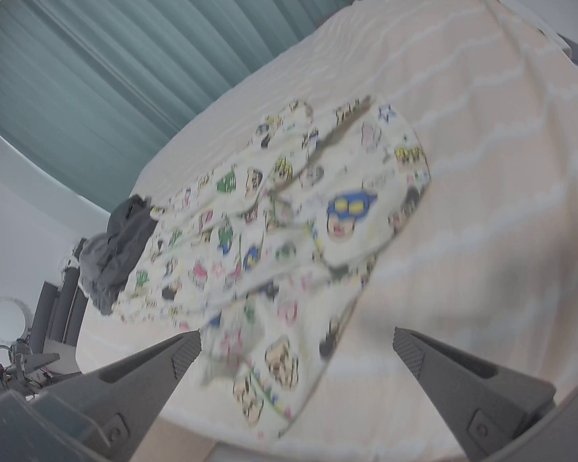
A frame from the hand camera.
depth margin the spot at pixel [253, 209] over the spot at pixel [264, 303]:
97 millimetres
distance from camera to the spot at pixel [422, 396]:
101 millimetres
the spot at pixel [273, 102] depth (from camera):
518 millimetres
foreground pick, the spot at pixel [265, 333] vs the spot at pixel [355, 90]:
the spot at pixel [265, 333]
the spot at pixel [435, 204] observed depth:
159 millimetres
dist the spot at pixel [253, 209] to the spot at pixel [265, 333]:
178 millimetres
